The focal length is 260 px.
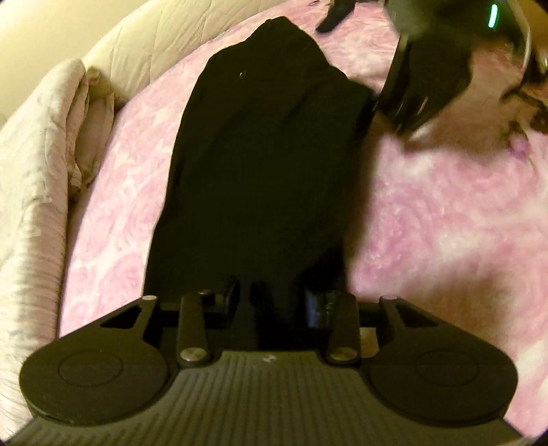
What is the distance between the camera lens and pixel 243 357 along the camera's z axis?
0.204 feet

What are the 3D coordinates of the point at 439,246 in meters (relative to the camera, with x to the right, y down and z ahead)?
(0.114, 0.013, 0.148)

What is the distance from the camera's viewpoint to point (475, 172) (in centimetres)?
15.0

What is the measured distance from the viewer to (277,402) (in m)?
0.047

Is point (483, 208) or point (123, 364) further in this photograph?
point (483, 208)

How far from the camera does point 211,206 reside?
0.259 metres

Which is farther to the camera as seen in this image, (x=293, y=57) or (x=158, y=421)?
(x=293, y=57)

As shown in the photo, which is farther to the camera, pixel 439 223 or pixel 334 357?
pixel 439 223

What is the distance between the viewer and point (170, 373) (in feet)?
0.176

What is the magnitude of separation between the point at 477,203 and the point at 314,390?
0.578 ft

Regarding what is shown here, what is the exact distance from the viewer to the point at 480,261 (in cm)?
12.8

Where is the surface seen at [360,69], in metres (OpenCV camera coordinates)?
(0.118, -0.213, 0.281)

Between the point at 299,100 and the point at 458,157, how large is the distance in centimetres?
18.0

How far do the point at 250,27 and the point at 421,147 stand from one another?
681 mm

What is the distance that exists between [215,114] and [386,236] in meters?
0.289

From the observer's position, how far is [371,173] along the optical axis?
20.1 centimetres

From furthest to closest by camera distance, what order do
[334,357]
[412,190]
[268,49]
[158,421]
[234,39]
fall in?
[234,39] → [268,49] → [412,190] → [334,357] → [158,421]

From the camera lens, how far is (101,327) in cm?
6.5

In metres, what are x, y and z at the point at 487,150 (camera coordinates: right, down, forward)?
(0.178, -0.064, 0.149)

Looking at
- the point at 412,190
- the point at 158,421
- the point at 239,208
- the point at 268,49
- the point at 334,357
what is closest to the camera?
the point at 158,421

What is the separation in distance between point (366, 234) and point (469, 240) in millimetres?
79

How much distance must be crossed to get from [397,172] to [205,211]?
18.8cm

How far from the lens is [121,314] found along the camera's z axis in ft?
0.260
